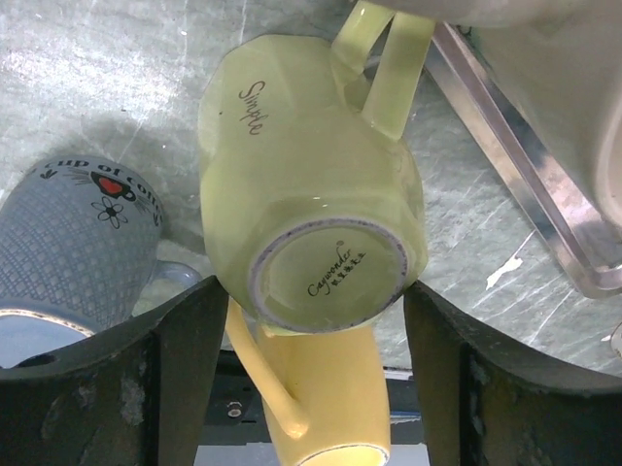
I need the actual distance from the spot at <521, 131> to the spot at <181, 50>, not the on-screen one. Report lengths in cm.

18 cm

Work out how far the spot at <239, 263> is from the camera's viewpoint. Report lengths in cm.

12 cm

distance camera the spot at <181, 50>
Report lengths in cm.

18 cm

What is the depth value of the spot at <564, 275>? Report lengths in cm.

31 cm

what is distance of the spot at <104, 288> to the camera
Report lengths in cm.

17 cm

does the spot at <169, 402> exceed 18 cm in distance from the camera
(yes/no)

no

